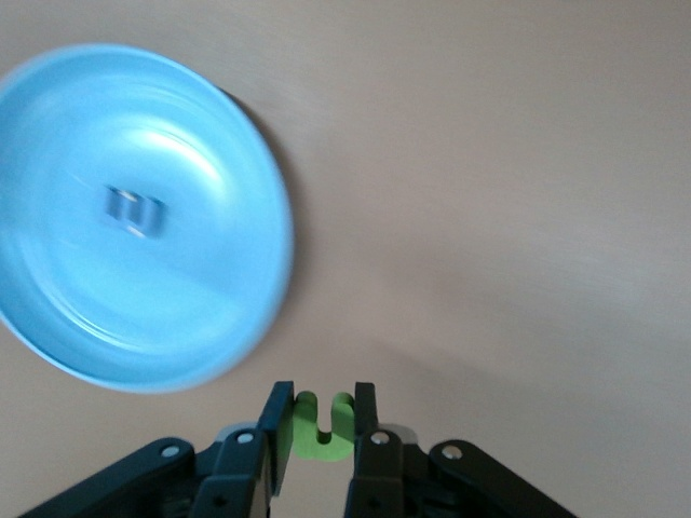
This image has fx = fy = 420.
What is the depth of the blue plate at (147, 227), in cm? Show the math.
Real size ≈ 19.7 cm
Opposite edges: (146, 51), (146, 391)
Size in the image = 391 - 51 = 340 px
Depth = focal length * real size / size in the image = 420 * 19.7 / 340 = 24.3 cm
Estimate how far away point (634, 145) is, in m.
0.23
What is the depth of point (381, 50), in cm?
23.2
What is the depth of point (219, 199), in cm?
25.1
